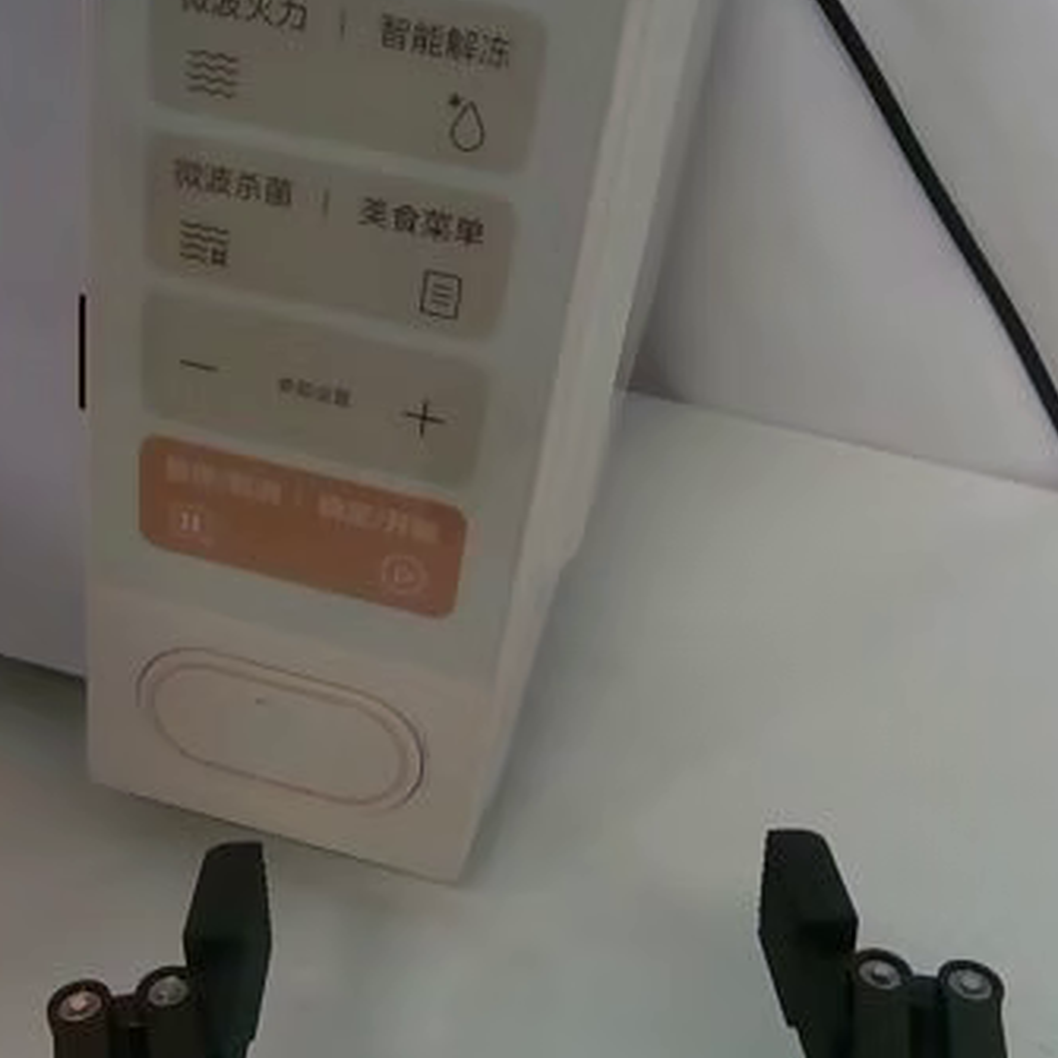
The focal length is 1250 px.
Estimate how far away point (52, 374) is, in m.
0.217
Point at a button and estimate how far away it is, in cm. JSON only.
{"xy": [251, 721], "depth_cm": 24.2}
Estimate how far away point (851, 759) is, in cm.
32.5
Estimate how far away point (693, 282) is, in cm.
49.6
